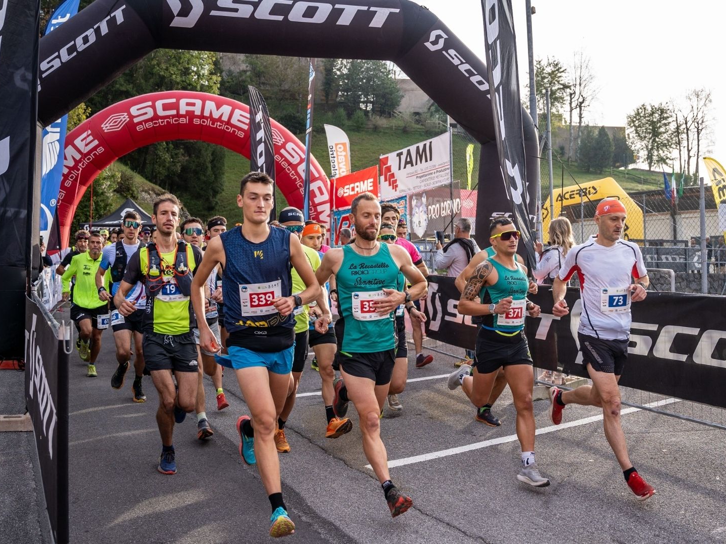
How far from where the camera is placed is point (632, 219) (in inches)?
944

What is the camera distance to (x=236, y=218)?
190ft

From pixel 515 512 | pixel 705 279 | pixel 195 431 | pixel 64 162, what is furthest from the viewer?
pixel 64 162

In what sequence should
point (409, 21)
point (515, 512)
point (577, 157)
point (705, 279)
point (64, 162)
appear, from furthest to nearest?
point (577, 157) > point (64, 162) > point (705, 279) > point (409, 21) > point (515, 512)

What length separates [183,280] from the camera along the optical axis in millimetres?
5850

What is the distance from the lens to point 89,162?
1858 centimetres

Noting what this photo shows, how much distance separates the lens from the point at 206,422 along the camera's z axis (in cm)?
631

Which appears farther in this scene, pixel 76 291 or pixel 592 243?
pixel 76 291

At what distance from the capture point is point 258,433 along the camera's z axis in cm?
411

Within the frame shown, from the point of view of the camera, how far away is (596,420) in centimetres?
658

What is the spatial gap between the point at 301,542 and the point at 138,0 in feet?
21.5

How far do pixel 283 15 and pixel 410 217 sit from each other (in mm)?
7080

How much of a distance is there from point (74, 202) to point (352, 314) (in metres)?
16.2

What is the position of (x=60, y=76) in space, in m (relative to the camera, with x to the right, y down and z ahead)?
(-3.45, -2.24, 7.95)

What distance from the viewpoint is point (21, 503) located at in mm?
4568

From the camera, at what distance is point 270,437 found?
4119 millimetres

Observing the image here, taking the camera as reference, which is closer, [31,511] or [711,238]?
[31,511]

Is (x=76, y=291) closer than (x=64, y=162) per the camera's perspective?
Yes

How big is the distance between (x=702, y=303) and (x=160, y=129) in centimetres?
1640

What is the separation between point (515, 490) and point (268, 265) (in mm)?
2297

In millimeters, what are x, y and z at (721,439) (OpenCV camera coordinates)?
(3101, 1456, 5800)

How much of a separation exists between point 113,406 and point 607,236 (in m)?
5.57

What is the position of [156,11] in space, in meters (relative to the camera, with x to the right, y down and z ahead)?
(-2.39, -3.01, 8.01)
